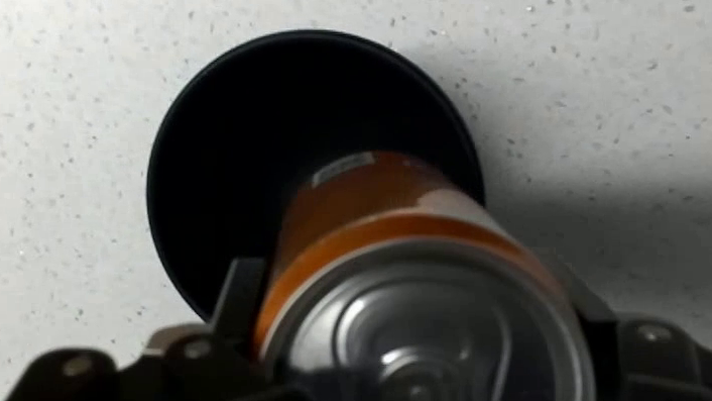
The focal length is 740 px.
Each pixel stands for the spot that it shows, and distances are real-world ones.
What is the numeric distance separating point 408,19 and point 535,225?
0.101 m

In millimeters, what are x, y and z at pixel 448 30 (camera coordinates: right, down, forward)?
(37, -69, 314)

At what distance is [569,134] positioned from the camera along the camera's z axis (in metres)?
0.317

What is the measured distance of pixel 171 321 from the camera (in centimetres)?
34.6

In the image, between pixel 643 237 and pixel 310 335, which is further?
pixel 643 237

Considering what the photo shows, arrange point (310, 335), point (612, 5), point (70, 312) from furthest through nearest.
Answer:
point (70, 312) → point (612, 5) → point (310, 335)

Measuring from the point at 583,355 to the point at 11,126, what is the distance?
29.3 cm

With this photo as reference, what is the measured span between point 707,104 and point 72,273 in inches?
11.21

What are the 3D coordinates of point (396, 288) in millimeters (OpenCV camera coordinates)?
(7, 15, 130)

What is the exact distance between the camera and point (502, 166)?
0.322 meters

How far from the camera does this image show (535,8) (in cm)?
31.0

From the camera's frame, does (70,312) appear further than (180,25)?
Yes

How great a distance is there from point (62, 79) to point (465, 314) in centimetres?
26.2

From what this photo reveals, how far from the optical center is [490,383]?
132 millimetres

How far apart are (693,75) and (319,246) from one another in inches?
9.02

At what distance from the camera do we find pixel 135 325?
0.348 metres

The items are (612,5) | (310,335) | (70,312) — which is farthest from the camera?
(70,312)

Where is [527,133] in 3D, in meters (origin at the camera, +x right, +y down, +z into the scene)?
(0.069, -0.027, 0.319)

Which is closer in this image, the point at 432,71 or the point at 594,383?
the point at 594,383

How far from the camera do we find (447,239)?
130 millimetres

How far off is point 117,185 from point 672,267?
9.53 inches

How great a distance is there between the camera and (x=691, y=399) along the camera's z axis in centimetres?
10.7

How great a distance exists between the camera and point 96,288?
0.346m
